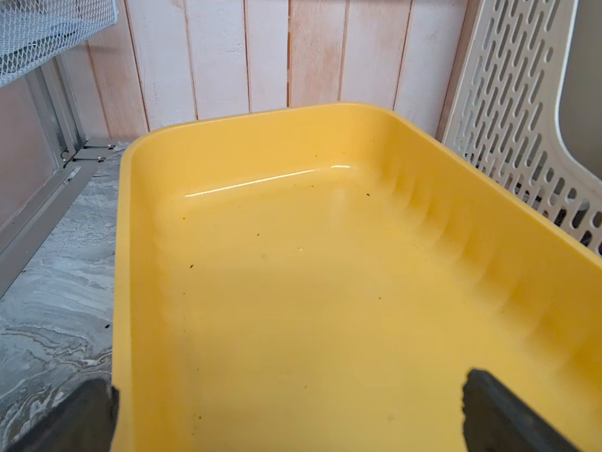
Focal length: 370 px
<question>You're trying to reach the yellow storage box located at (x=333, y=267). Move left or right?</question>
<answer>right</answer>
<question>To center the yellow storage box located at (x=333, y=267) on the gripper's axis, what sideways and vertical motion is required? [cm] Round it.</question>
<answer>right 4; down 9</answer>
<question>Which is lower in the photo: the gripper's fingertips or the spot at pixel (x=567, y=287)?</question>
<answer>the gripper's fingertips</answer>
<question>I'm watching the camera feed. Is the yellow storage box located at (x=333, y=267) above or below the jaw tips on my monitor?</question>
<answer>above</answer>
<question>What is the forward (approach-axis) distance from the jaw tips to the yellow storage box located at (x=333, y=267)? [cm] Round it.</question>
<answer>16</answer>
